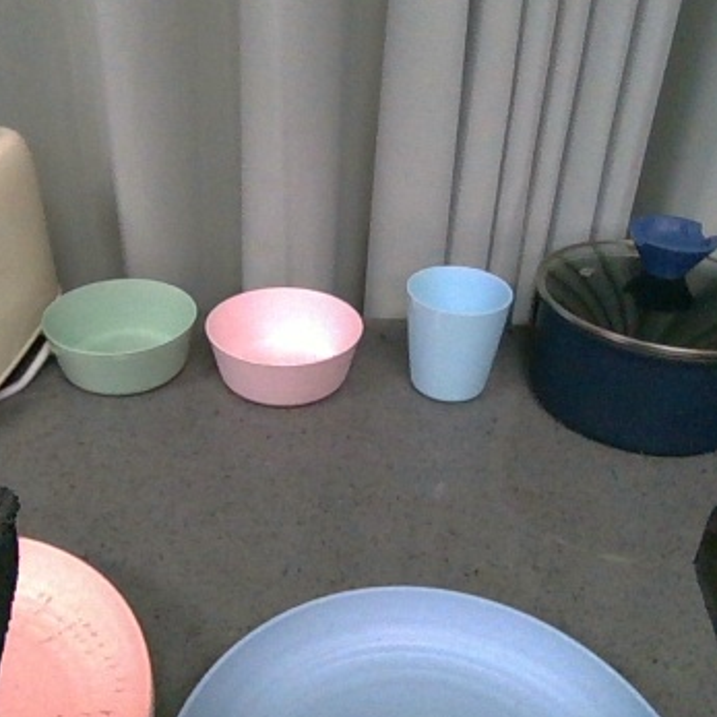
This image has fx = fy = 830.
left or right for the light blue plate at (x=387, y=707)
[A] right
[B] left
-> [A]
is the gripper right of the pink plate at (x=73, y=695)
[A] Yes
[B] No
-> [A]
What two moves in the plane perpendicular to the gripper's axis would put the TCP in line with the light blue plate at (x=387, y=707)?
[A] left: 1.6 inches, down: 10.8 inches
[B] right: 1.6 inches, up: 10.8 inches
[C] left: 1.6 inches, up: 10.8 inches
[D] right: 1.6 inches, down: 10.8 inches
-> [D]
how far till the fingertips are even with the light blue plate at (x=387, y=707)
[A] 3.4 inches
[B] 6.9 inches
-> [B]
